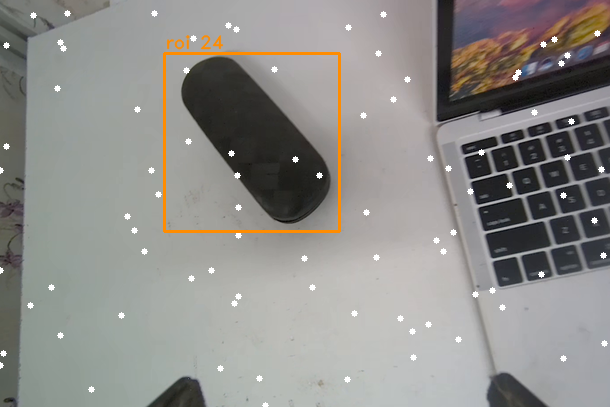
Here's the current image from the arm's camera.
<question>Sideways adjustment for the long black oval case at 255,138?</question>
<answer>left 7.0 centimetres</answer>
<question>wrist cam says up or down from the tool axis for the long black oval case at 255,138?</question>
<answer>up</answer>
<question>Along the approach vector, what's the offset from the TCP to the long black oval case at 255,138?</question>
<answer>~17.1 centimetres</answer>
